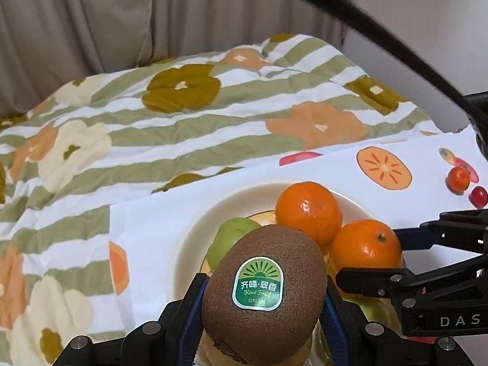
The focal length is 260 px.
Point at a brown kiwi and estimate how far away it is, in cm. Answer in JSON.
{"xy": [263, 301], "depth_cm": 8.5}
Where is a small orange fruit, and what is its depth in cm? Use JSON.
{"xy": [458, 178], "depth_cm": 29.2}
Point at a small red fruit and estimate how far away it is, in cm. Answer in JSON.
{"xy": [478, 196], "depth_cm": 28.5}
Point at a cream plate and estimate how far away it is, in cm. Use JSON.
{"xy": [186, 251], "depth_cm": 20.5}
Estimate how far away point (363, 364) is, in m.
0.063
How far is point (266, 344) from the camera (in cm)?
8.4
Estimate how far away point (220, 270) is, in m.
0.098
